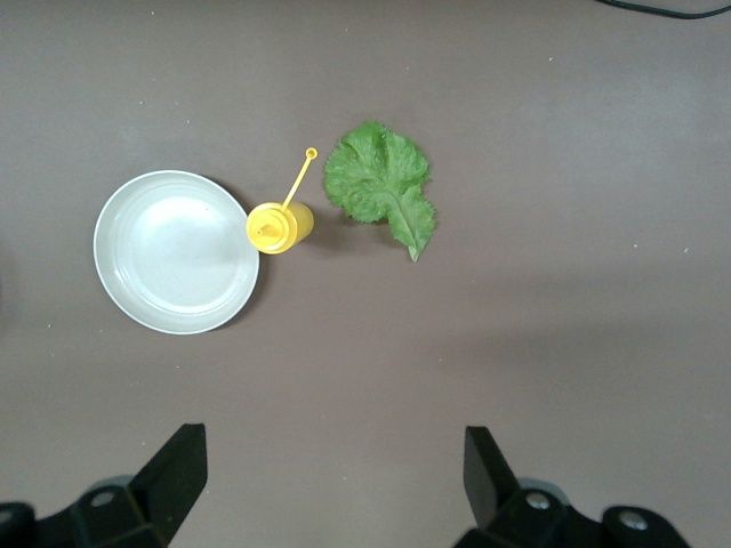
| in-plane offset from the gripper's centerline to the leaf @ (377, 170) | Right: 3 centimetres and up: 14 centimetres |
| lateral correction for the yellow squeeze bottle @ (275, 225) | Left: 7 centimetres |
| Aim at the yellow squeeze bottle @ (275, 225) image vertical direction | Up |
